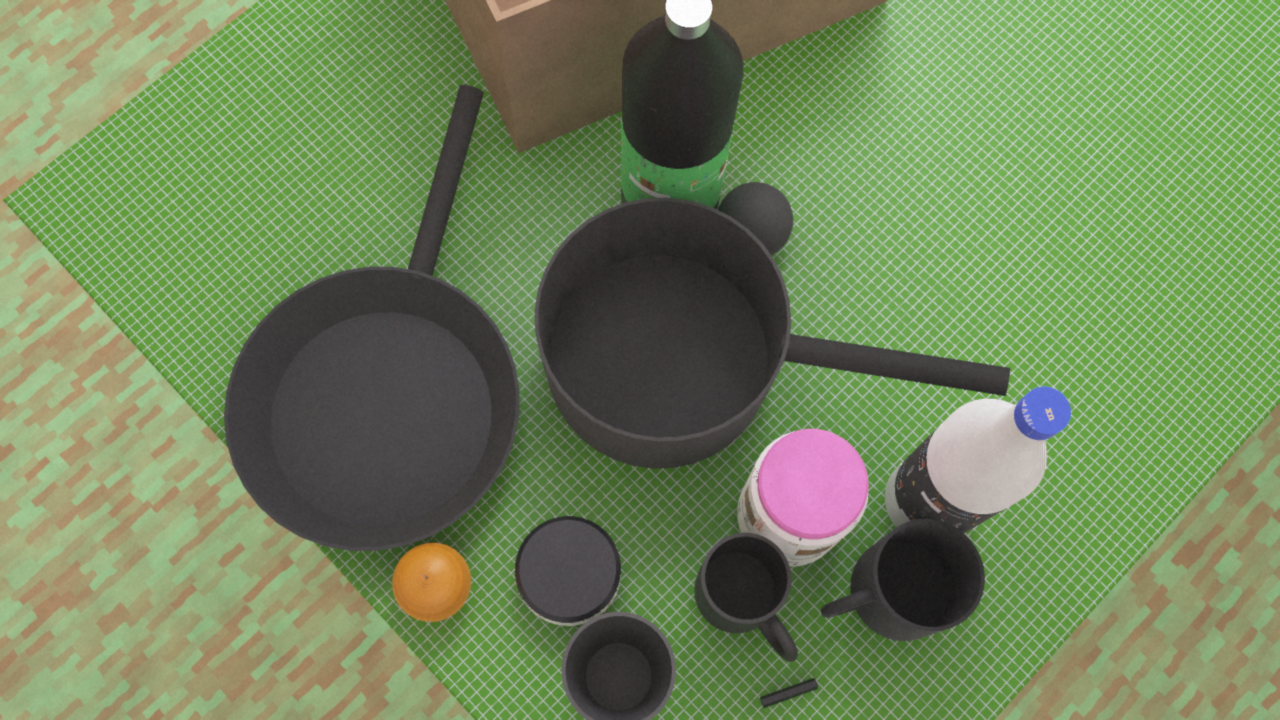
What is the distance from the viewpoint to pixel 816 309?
43.67 inches

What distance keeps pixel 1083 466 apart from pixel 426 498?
0.554 m

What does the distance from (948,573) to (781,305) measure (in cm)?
26.0

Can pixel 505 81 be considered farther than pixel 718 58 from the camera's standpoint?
Yes

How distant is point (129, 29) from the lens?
2.142 metres

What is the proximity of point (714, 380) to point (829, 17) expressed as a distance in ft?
1.199

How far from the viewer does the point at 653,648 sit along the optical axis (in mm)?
970

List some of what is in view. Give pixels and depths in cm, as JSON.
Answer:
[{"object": "mug", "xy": [746, 589], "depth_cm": 103.4}, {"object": "cup", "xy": [618, 668], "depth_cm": 101.4}]

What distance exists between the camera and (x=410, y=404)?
1074 mm

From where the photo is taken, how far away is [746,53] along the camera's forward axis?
1167 millimetres

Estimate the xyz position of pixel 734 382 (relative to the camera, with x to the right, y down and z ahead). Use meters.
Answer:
(0.081, 0.019, 1.084)

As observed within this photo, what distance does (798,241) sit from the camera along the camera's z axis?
1.127 m

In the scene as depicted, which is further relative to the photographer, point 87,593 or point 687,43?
point 87,593

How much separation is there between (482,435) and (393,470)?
7.9 centimetres

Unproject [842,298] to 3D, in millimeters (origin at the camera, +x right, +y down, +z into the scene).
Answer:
(178, -54, 1113)

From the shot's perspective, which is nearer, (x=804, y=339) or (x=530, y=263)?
(x=804, y=339)

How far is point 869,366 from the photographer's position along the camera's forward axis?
96.6cm

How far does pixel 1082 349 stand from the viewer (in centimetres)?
110.3
